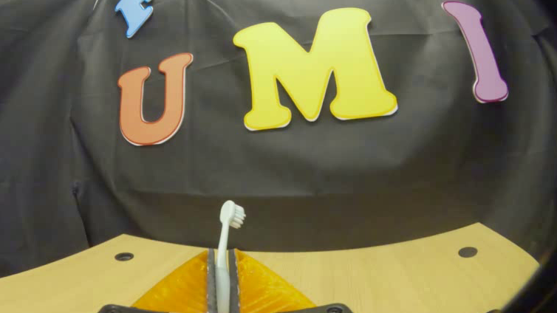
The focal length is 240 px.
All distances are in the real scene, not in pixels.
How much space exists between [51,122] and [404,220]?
126.6 cm

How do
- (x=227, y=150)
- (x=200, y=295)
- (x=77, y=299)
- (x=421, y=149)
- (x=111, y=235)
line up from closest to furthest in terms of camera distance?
(x=200, y=295) < (x=77, y=299) < (x=421, y=149) < (x=227, y=150) < (x=111, y=235)

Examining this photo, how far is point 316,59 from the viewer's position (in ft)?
1.728

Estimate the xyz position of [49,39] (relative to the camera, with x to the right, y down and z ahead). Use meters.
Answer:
(-1.020, -0.630, 0.578)

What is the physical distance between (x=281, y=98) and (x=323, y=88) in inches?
4.21

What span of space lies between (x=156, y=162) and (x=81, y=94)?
56.2 centimetres

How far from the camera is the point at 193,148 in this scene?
0.605m

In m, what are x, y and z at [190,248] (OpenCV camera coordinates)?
(-0.232, 0.298, 0.593)

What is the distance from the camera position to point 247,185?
56.7 centimetres

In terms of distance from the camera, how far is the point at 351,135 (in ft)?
1.686

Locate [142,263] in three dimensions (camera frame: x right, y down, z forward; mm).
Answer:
(-318, 312, 465)

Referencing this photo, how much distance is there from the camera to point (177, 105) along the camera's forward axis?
623 millimetres

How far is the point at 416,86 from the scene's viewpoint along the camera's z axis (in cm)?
45.5

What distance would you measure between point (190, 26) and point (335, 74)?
0.501m

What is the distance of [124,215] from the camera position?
2.156ft

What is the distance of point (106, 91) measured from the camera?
0.707 metres

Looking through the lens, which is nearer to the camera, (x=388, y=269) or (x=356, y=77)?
(x=388, y=269)

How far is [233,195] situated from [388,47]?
1.832ft

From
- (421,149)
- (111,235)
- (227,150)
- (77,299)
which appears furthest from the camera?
(111,235)

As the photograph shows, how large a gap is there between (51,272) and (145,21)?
1.031 metres

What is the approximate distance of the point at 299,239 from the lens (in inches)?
22.03

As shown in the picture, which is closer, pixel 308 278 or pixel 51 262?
pixel 308 278

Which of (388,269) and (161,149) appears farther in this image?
(161,149)
